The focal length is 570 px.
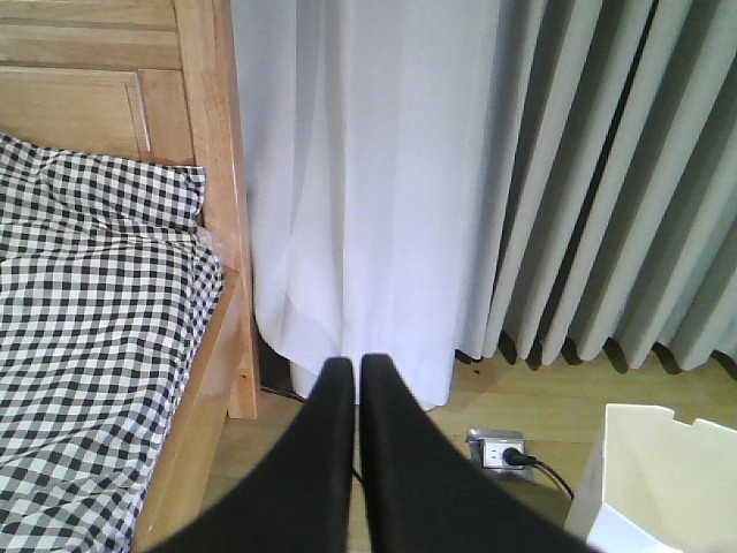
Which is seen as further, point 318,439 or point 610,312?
point 610,312

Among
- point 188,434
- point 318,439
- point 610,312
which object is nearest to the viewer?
point 318,439

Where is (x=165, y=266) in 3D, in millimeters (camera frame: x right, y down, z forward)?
(-262, 21, 789)

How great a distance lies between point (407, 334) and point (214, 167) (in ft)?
1.68

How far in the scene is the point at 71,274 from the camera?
0.75 meters

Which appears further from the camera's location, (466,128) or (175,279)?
(466,128)

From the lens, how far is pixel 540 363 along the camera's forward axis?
1.46m

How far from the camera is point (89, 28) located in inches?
31.83

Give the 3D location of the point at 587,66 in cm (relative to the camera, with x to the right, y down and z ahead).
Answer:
(42.8, -34.2, 106.2)

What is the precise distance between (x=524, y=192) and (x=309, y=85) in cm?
47.6

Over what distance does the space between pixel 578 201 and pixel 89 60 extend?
91.4cm

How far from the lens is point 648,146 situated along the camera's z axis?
114.1 cm

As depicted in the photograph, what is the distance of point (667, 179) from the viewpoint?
3.750ft

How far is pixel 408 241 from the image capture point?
1074 mm

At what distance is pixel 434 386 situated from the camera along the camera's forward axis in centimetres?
123.1

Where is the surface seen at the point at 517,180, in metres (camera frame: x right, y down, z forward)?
(0.328, -0.144, 1.158)

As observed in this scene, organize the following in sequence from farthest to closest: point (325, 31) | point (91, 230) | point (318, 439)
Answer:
point (325, 31) > point (91, 230) > point (318, 439)

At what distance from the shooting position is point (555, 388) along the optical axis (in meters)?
1.39

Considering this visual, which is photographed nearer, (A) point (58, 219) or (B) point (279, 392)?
(A) point (58, 219)

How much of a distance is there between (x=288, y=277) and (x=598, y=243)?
0.65 metres

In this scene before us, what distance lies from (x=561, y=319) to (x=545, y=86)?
551 mm

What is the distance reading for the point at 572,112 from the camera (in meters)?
1.12

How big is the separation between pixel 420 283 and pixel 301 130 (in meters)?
0.37
